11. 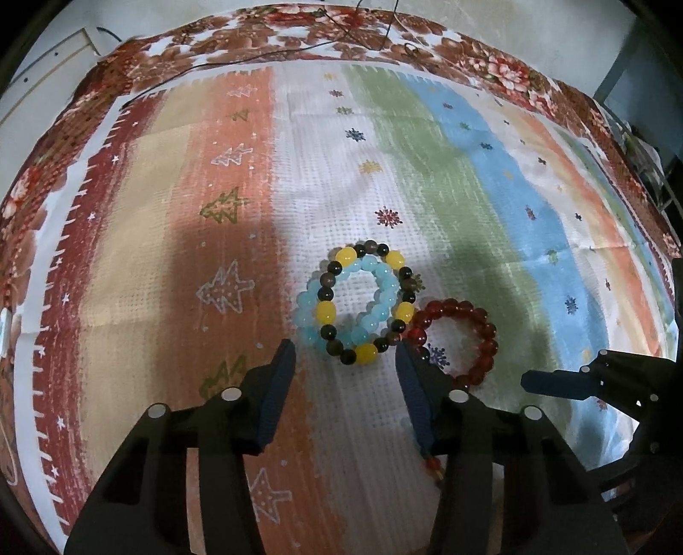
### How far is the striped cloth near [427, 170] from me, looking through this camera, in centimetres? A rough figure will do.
25 centimetres

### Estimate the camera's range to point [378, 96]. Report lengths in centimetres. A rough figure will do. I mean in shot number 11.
31 centimetres

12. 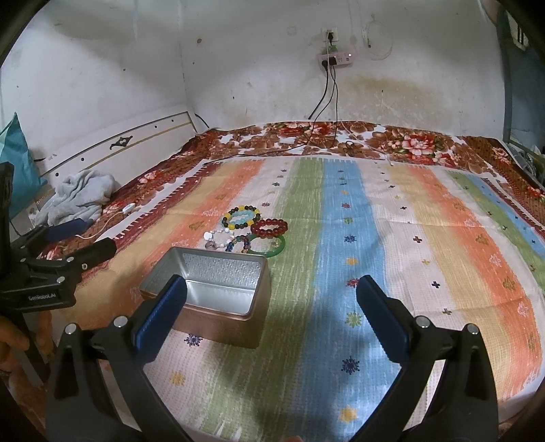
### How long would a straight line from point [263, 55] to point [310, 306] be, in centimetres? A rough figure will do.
127 centimetres

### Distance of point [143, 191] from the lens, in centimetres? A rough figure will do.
66 centimetres

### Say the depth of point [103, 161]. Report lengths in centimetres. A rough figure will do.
70 centimetres

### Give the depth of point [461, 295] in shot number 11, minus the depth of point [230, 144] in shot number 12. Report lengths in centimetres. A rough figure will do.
-82 centimetres

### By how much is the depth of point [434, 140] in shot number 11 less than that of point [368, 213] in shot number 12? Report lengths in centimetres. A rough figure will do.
15 centimetres

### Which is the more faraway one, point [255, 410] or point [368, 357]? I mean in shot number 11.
point [368, 357]

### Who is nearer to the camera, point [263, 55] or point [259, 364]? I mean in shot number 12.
point [259, 364]

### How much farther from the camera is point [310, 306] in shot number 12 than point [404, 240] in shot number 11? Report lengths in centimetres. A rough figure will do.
5 centimetres

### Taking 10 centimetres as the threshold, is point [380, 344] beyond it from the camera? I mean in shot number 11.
yes

